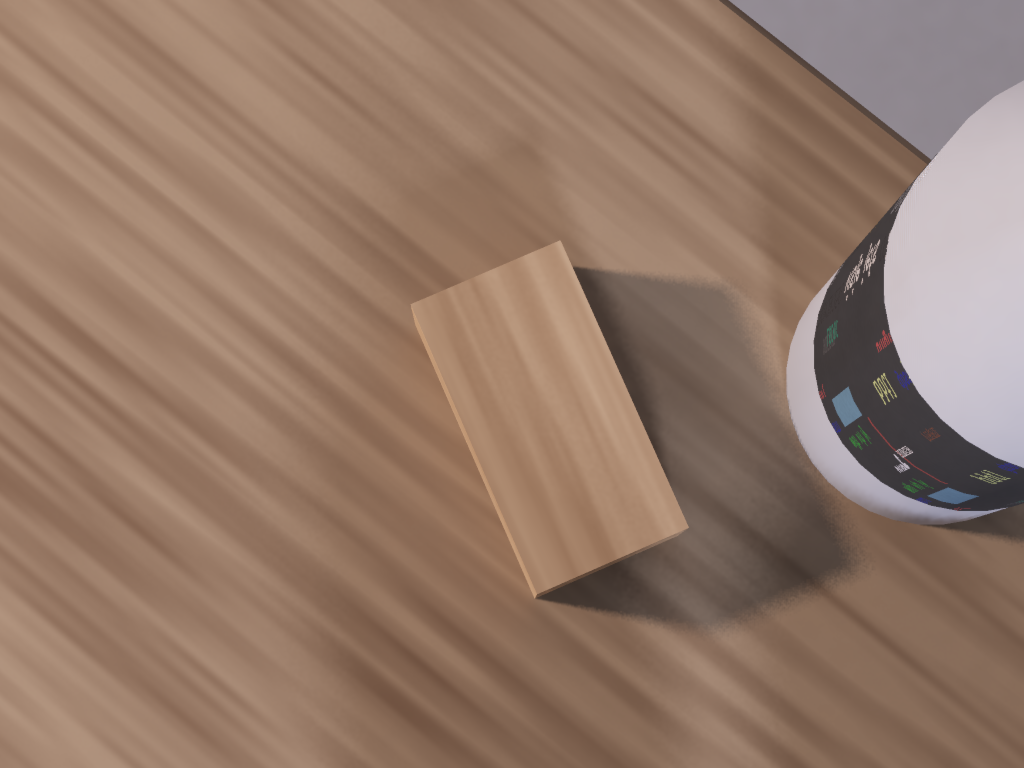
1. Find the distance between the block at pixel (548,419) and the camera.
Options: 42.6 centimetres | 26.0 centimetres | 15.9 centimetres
42.6 centimetres
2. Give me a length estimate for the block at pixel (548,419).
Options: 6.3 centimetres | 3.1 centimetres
6.3 centimetres
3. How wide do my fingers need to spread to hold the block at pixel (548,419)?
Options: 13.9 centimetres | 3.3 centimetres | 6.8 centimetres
3.3 centimetres
